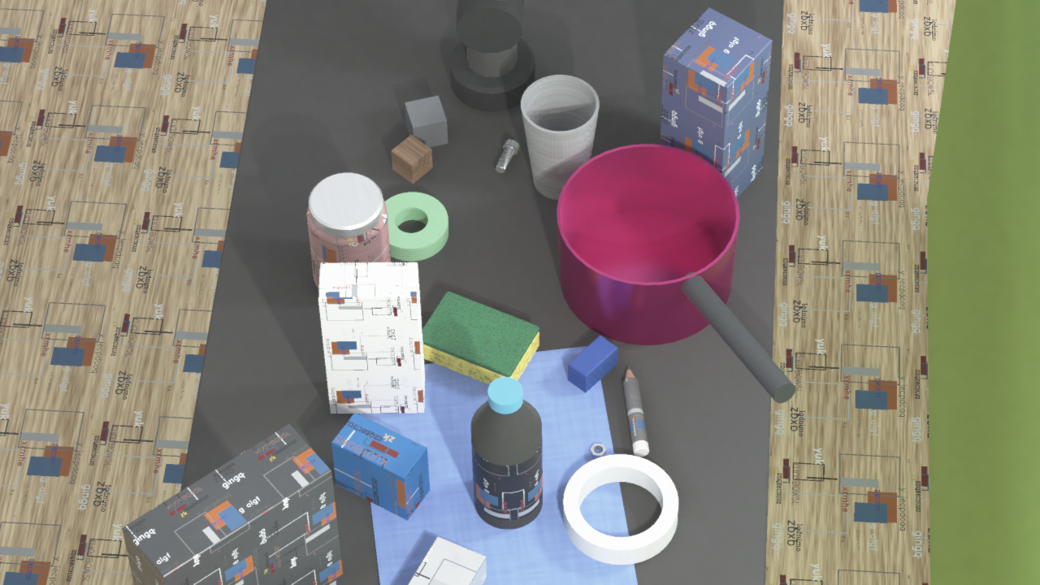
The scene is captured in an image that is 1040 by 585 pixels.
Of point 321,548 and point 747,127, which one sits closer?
point 321,548

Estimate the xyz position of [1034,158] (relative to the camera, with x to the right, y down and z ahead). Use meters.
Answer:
(0.485, -0.127, 2.843)

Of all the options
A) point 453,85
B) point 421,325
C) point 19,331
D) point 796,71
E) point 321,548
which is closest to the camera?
point 321,548

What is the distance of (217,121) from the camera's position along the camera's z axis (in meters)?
4.254

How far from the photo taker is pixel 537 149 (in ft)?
9.444

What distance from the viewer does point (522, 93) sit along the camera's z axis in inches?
118.20

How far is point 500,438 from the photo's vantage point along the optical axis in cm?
260.2

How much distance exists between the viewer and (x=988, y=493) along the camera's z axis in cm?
311.0

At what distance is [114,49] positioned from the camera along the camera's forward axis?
14.244 feet

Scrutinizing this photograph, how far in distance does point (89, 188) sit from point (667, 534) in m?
1.713

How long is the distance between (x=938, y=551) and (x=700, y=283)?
1044 mm

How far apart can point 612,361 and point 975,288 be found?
716 millimetres

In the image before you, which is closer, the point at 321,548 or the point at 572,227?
the point at 321,548

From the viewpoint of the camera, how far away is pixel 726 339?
2704 mm

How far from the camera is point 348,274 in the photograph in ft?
8.723

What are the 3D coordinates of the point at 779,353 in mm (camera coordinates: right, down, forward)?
(344, 80, 3991)

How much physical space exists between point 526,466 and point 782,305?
1.457m
